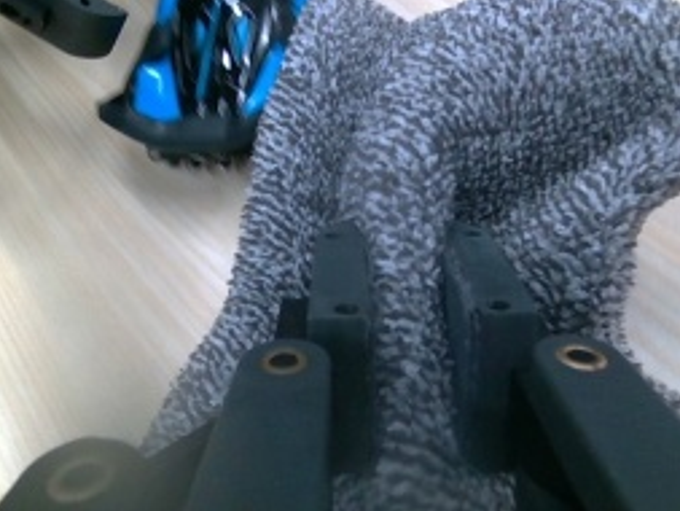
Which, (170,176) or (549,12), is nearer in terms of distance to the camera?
(549,12)

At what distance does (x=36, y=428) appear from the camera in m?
0.176

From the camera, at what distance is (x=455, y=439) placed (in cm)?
7.1

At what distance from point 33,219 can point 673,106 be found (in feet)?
0.666

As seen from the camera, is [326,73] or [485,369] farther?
[326,73]

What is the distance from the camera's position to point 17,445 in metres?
0.175

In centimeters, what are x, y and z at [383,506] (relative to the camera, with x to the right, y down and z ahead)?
(0.5, 2.9, 6.8)

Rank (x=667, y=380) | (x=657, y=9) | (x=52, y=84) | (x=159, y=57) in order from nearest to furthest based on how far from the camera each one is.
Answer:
1. (x=657, y=9)
2. (x=667, y=380)
3. (x=159, y=57)
4. (x=52, y=84)

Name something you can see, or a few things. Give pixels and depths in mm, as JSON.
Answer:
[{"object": "grey knitted cloth", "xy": [533, 100], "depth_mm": 86}]

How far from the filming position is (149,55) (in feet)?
0.650

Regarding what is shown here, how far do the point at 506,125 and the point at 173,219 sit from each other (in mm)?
140

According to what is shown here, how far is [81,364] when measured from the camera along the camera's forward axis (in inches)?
7.19

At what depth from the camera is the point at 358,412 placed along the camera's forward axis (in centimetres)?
6.7

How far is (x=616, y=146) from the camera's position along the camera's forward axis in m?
0.086

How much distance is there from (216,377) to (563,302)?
0.050m

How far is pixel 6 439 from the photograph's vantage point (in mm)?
176

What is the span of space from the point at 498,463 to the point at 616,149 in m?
0.049

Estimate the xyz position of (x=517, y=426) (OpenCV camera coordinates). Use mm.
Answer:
(21, 20, 68)
